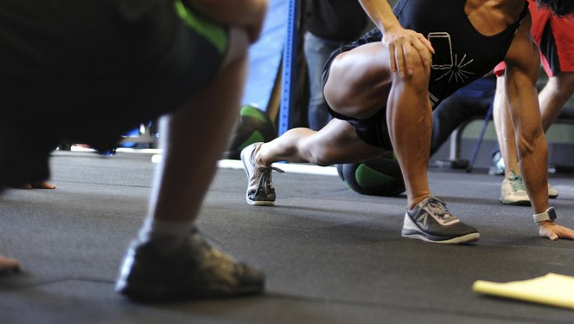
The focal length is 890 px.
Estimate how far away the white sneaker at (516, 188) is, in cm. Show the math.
Edge pixels: (514, 174), (514, 205)
Physical size across the line of sight ≈ 11.5 cm
Size in pixels = 205 − 174 = 31 px
Distance from the camera = focal length × physical size / size in pixels = 890 × 11.5 / 31 = 330.2 cm
